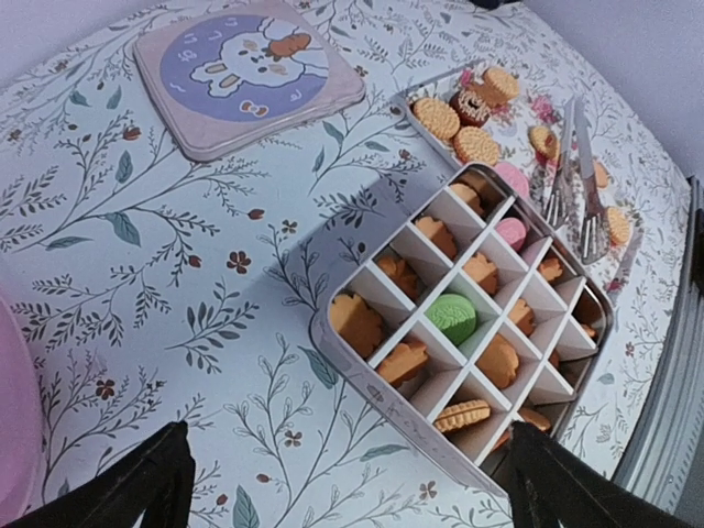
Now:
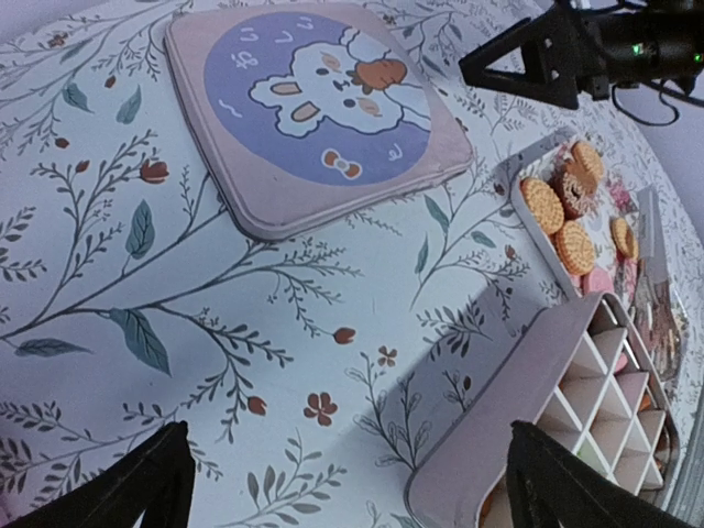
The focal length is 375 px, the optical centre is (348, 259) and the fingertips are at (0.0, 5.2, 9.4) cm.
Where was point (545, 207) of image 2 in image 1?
[437, 117]
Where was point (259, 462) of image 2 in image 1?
[195, 299]
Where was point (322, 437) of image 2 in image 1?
[240, 281]
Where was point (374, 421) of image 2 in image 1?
[280, 271]
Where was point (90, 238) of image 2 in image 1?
[93, 176]
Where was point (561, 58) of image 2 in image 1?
out of view
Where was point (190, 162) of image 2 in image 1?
[154, 124]
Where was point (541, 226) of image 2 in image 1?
[432, 131]
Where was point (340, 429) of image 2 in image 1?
[253, 276]
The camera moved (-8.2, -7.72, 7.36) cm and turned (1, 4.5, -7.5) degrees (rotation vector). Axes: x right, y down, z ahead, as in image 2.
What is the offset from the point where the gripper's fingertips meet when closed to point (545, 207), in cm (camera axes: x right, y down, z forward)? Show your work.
In image 1: (437, 117)
Lens distortion: too large to triangulate
Depth by eye ≈ 26.8 cm
Right of the camera ≈ 15.6 cm
Down from the camera ≈ -4.1 cm
Offset = (right, down, depth) - fingertips = (15.6, -4.1, 26.8) - (0.0, 5.2, 9.4) = (15.6, -9.3, 17.4) cm
Would the fingertips close on that exact spot? no
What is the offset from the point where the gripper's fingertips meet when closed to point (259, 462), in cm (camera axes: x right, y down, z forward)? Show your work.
In image 1: (195, 299)
Lens distortion: too large to triangulate
Depth by eye ≈ 15.2 cm
Right of the camera ≈ -4.1 cm
Down from the camera ≈ 9.4 cm
Offset = (right, down, depth) - fingertips = (-4.1, 9.4, 15.2) - (0.0, 5.2, 9.4) = (-4.1, 4.2, 5.8) cm
Would the fingertips close on that exact spot? no
